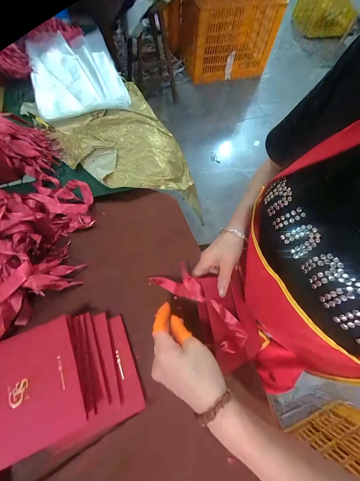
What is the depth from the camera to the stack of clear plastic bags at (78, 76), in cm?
52.7
